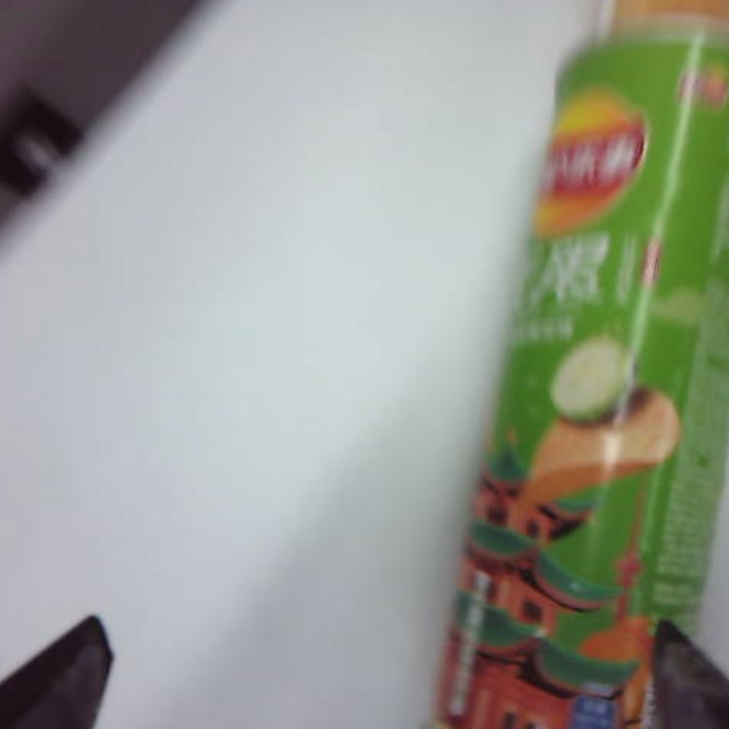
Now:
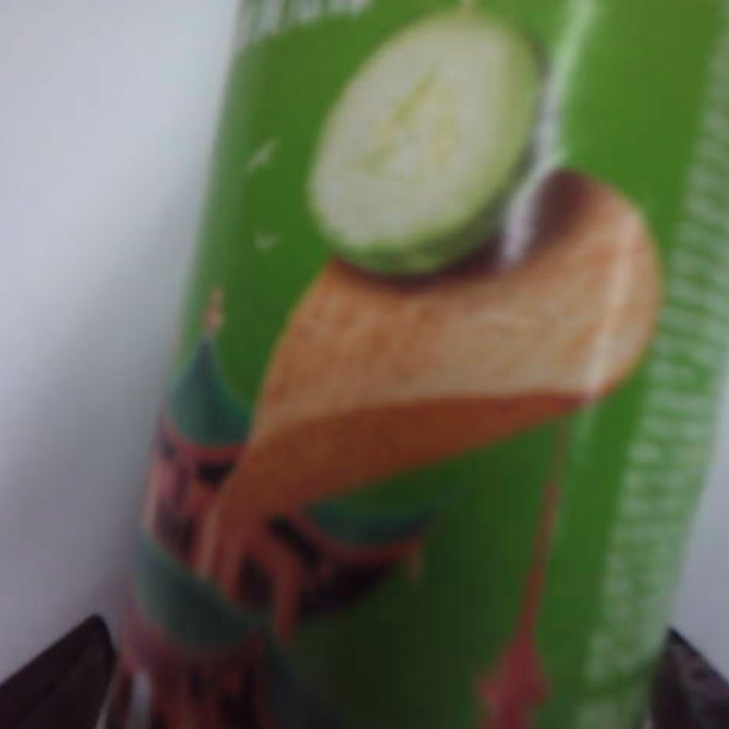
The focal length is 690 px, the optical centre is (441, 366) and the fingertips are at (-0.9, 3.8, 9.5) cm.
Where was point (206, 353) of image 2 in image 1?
[509, 448]
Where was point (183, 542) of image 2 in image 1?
[499, 518]
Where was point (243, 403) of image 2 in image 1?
[525, 466]
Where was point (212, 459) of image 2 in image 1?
[511, 488]
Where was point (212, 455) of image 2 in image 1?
[511, 486]
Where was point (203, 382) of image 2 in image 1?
[507, 460]
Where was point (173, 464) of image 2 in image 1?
[492, 491]
